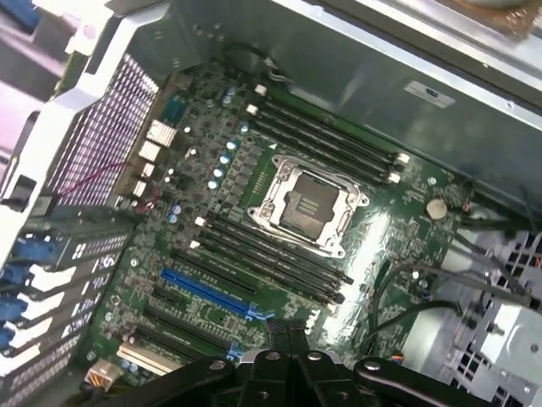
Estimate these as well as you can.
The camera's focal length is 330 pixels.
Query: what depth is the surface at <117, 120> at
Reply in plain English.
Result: The distance between the lens and the surface at <117, 120> is 25.0 cm.
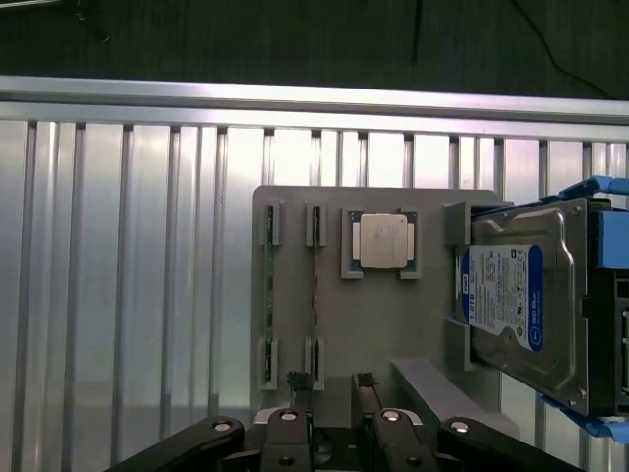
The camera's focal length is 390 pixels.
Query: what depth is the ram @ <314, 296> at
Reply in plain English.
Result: The distance between the lens and the ram @ <314, 296> is 31.4 cm.
